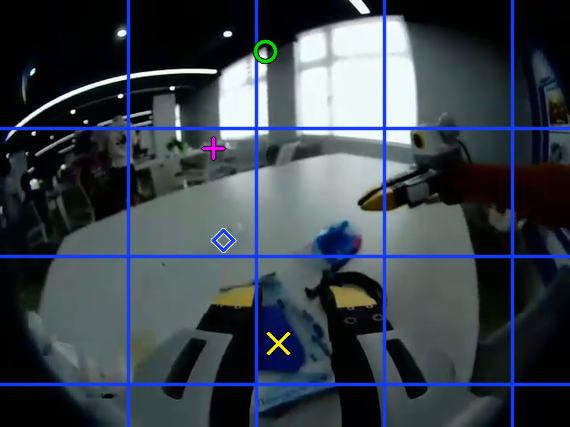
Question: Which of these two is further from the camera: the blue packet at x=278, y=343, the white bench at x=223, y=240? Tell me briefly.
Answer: The white bench is the farther one.

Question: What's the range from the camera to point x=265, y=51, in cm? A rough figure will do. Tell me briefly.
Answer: Around 249 centimeters.

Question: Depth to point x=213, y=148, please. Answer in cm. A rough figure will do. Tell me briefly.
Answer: 242 centimeters or so.

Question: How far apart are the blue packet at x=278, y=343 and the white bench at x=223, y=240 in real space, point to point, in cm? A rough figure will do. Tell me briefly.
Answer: That's roughly 30 centimeters.

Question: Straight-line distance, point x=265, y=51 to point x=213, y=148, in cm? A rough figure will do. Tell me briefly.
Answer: Roughly 207 centimeters.

